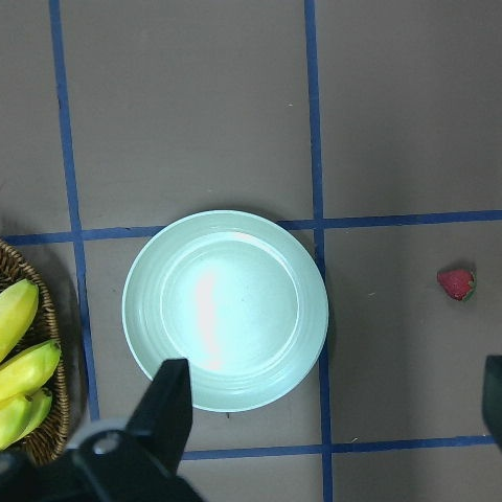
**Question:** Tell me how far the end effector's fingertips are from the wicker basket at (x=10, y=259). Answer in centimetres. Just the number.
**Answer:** 41.0

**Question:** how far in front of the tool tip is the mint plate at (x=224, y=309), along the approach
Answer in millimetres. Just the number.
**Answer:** 314

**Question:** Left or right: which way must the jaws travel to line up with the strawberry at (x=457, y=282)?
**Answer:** right

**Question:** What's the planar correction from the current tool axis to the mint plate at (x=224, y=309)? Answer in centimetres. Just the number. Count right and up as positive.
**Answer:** [-9.5, -8.7]

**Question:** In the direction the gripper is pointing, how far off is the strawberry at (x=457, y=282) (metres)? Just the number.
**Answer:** 0.308

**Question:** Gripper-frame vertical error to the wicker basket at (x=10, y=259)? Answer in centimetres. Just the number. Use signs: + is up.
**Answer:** -3.2

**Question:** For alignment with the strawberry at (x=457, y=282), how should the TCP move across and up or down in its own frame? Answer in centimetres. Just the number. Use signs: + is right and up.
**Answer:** [13.1, -5.7]

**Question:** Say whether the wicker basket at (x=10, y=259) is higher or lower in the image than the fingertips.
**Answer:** higher

